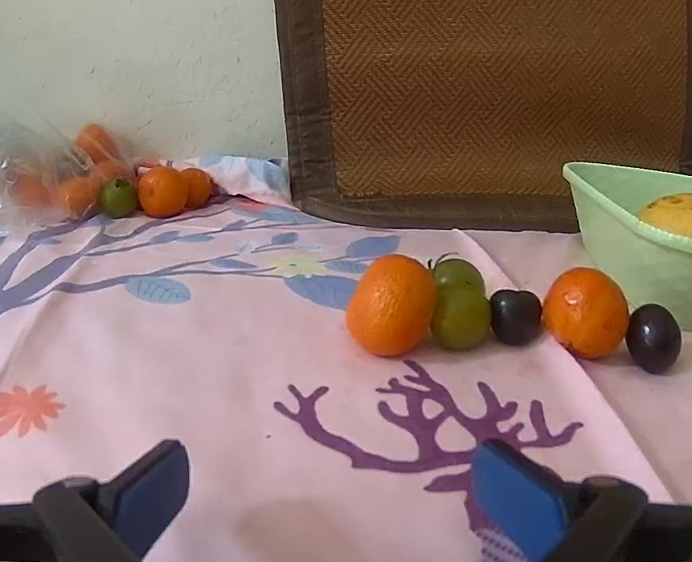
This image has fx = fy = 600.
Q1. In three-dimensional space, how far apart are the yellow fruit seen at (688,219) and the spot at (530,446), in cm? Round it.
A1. Approximately 16cm.

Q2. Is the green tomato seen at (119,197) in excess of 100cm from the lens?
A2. no

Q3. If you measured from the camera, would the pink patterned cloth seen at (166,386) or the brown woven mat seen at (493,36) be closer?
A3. It's the pink patterned cloth.

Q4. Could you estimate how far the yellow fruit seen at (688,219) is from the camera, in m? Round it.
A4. It's about 0.26m away.

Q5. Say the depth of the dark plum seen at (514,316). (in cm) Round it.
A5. 25cm from the camera.

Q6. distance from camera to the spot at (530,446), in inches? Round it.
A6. 8in from the camera.

